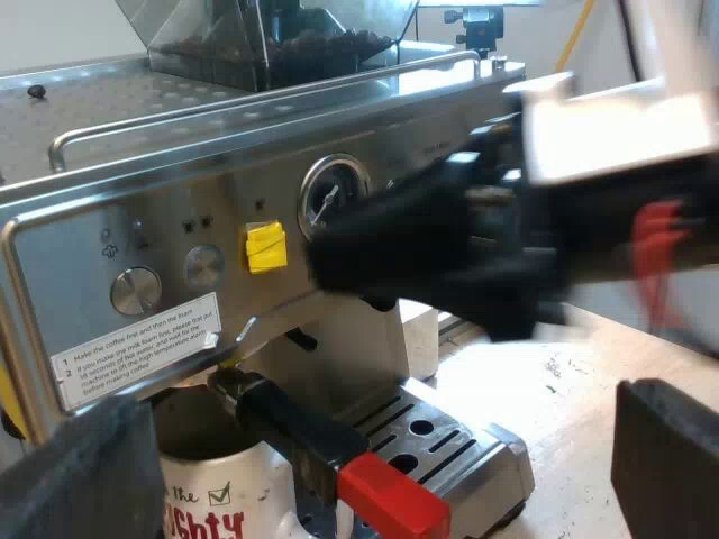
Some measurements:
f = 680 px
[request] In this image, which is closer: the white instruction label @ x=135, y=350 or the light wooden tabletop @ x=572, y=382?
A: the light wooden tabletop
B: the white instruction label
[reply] B
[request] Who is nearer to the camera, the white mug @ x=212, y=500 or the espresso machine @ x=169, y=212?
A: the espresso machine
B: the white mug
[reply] A
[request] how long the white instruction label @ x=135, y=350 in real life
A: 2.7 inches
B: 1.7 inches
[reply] A
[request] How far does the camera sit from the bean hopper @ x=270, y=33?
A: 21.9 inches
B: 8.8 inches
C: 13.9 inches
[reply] C
